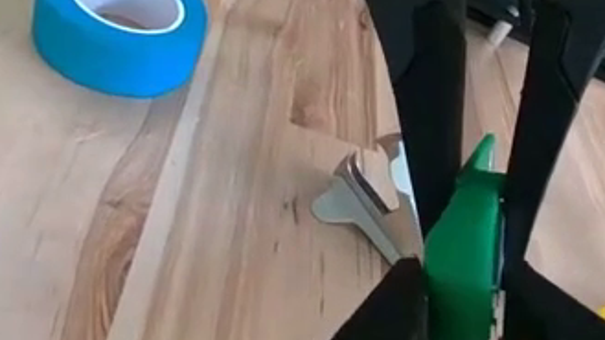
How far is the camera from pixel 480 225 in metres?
0.100

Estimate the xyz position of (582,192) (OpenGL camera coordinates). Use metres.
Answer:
(0.165, -0.013, -0.331)

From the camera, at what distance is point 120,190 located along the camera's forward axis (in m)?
0.218

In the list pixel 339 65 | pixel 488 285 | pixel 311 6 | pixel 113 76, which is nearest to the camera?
pixel 488 285

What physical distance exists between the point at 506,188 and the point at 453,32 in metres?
0.036

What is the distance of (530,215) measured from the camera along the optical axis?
0.115m

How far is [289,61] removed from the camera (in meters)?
0.305

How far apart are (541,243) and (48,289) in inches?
8.44

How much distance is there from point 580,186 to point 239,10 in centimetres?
21.6

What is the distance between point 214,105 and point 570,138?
0.773ft

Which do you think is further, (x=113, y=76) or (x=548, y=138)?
(x=113, y=76)

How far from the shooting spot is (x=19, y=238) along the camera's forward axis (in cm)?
19.4

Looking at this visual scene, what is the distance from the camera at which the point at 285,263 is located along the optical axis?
222 mm

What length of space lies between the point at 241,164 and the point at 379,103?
0.316 ft

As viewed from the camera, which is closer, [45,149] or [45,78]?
[45,149]

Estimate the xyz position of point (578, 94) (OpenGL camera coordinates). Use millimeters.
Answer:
(53, 15, -108)

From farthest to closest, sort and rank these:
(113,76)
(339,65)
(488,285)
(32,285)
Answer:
1. (339,65)
2. (113,76)
3. (32,285)
4. (488,285)

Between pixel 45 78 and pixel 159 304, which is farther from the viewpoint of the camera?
pixel 45 78

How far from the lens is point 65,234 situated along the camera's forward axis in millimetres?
200

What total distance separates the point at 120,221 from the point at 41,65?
0.075m

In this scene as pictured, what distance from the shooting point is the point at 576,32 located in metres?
0.107

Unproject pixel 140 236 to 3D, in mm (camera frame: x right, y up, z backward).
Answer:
(-52, -22, -209)

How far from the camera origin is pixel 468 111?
13.40 inches
